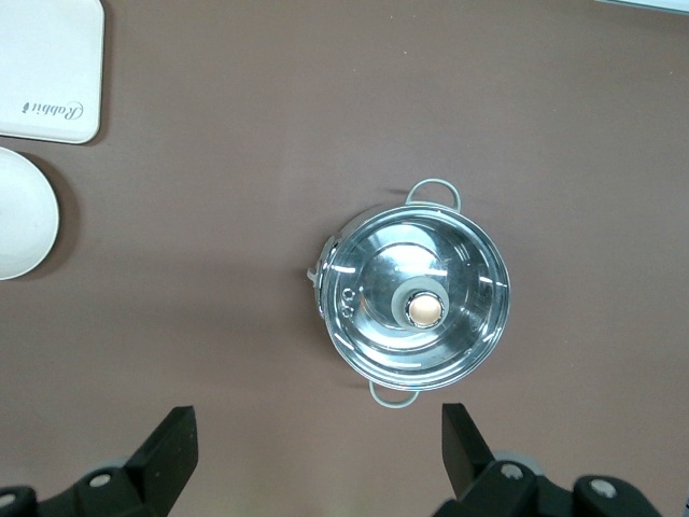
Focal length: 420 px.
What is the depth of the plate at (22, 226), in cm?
63.4
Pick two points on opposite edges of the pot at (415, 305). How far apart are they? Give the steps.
Real size ~ 23.9 cm
Edge pixels: (332, 339), (496, 249)
Apparent size = sqrt((496 - 332)**2 + (339 - 249)**2) = 187 px
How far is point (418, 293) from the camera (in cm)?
48.4
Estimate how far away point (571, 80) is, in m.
0.637
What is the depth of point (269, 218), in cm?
64.6
